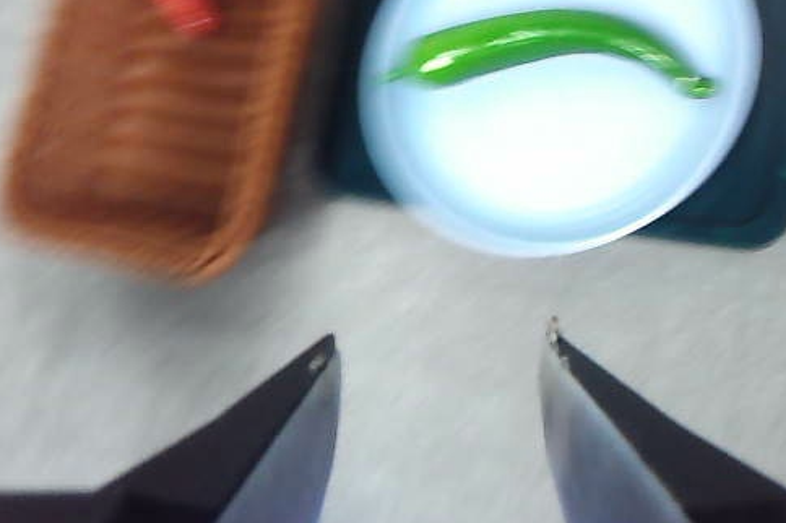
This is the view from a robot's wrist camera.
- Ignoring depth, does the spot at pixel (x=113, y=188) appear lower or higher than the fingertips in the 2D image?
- higher
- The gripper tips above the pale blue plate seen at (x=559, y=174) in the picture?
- no
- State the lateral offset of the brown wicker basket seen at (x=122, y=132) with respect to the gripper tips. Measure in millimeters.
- 215 millimeters left
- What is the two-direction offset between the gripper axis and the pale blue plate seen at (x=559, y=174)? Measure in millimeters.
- 62 millimeters right, 49 millimeters down
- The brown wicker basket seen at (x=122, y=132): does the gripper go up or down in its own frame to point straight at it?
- down
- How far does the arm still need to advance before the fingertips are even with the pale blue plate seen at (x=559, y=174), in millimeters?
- 262 millimeters
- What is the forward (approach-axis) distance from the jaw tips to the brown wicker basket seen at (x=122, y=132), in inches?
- 14.8 inches
